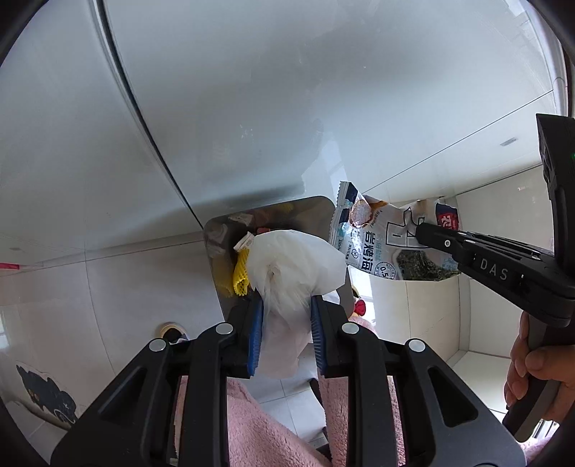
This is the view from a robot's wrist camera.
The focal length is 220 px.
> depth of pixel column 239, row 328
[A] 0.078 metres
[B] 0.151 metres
[A] 0.078 metres
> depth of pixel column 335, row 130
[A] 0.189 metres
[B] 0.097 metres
[A] 0.189 metres
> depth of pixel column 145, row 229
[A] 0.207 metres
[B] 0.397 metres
[B] 0.397 metres
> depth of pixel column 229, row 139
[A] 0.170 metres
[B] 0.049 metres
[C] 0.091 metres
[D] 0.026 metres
[A] 0.170 metres
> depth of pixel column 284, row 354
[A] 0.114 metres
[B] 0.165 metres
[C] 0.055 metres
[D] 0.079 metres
[A] 0.114 metres
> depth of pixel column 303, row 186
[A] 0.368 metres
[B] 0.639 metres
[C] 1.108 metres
[A] 0.368 metres
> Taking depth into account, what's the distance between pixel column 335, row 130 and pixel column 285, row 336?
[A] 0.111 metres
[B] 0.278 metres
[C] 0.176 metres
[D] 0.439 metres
[C] 0.176 metres
